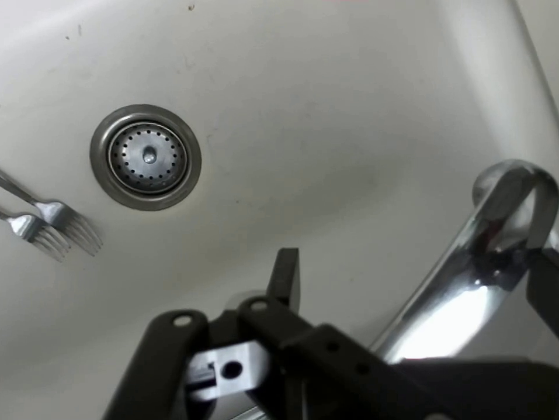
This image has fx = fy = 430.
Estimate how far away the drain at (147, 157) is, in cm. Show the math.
Physical span: about 11.5 cm
Edges: (90, 157), (200, 157)
Span in pixels = 200 - 90 = 110 px
Depth = focal length * physical span / span in pixels = 430 * 11.5 / 110 = 45.0 cm
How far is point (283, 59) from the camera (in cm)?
46.4
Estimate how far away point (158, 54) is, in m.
0.450
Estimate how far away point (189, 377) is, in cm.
9.7
